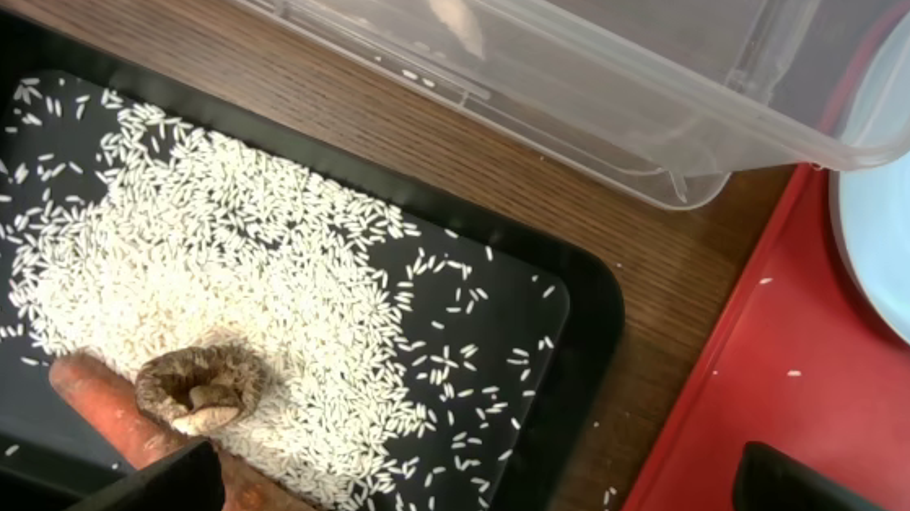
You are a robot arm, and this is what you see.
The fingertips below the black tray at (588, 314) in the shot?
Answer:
Yes.
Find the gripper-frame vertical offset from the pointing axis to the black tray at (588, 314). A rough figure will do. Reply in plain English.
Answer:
You'd move 44 mm down.
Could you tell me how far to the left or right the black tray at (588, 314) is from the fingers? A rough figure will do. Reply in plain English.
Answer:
I'd say 47 mm right.
